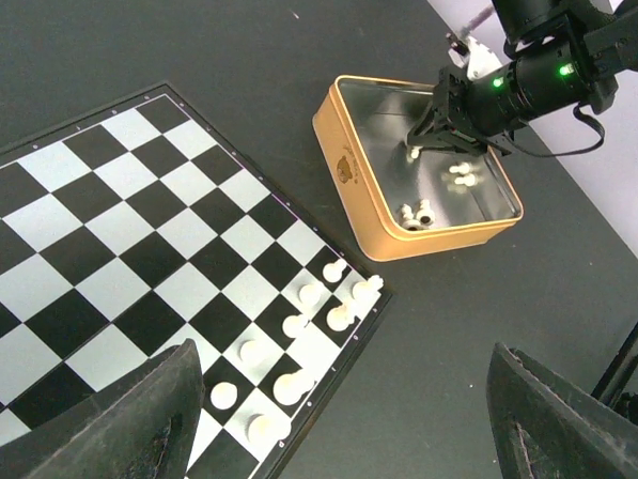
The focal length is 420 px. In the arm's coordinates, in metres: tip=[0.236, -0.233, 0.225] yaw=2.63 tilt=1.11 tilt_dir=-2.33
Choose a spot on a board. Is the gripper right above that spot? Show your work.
Board: pixel (148, 238)
Spot straight below the gripper: (196, 454)
Offset right in the image ≈ -0.062 m
Offset up in the image ≈ 0.130 m
Image right, in the arm's axes = (cos(yaw), sin(yaw)) = (cos(2.63), sin(2.63)) = (-0.872, 0.490)
Image up, in the arm's axes = (-sin(yaw), cos(yaw)) = (-0.490, -0.872)
Move = offset right × image right + offset up × image up = -0.062 × (-0.872, 0.490) + 0.130 × (-0.490, -0.872) = (-0.010, -0.144) m
New position = tip + move = (0.236, -0.233) + (-0.010, -0.144) = (0.226, -0.377) m
Distance to move = √((-0.010)² + (-0.144)²) = 0.144 m
Lined up (within 0.02 m)? 0.144 ≥ 0.02, so no
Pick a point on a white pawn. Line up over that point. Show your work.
White pawn: pixel (310, 292)
Spot straight below the gripper: (196, 454)
Offset right in the image ≈ 0.062 m
Offset up in the image ≈ 0.115 m
Image right, in the arm's axes = (cos(yaw), sin(yaw)) = (cos(2.63), sin(2.63)) = (-0.872, 0.490)
Image up, in the arm's axes = (-sin(yaw), cos(yaw)) = (-0.490, -0.872)
Move = offset right × image right + offset up × image up = 0.062 × (-0.872, 0.490) + 0.115 × (-0.490, -0.872) = (-0.110, -0.070) m
New position = tip + move = (0.236, -0.233) + (-0.110, -0.070) = (0.126, -0.303) m
Distance to move = √((-0.110)² + (-0.070)²) = 0.130 m
Lined up before moving (within 0.02 m)? 0.130 ≥ 0.02, so no
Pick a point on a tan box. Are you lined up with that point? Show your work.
Tan box: pixel (364, 118)
Spot straight below the gripper: (196, 454)
Offset right in the image ≈ 0.118 m
Offset up in the image ≈ 0.353 m
Image right, in the arm's axes = (cos(yaw), sin(yaw)) = (cos(2.63), sin(2.63)) = (-0.872, 0.490)
Image up, in the arm's axes = (-sin(yaw), cos(yaw)) = (-0.490, -0.872)
Move = offset right × image right + offset up × image up = 0.118 × (-0.872, 0.490) + 0.353 × (-0.490, -0.872) = (-0.276, -0.250) m
New position = tip + move = (0.236, -0.233) + (-0.276, -0.250) = (-0.040, -0.483) m
Distance to move = √((-0.276)² + (-0.250)²) = 0.372 m
Lined up (within 0.02 m)? 0.372 ≥ 0.02, so no
